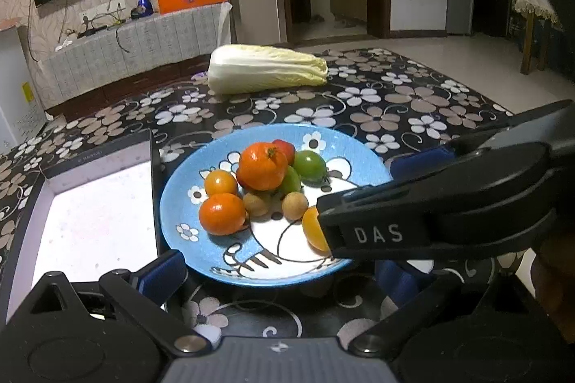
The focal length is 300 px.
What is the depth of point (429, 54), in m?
2.14
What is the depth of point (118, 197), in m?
0.32
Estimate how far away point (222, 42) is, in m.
1.67
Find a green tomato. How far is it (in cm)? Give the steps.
Location: (309, 165)
Edge pixels: (294, 163), (327, 170)
Apparent span = √((327 - 294)² + (170 - 163)²) = 34 px
True span ≈ 3.3 cm
Depth = focal length × true span / apparent span = 300 × 3.3 / 34 = 29.1 cm
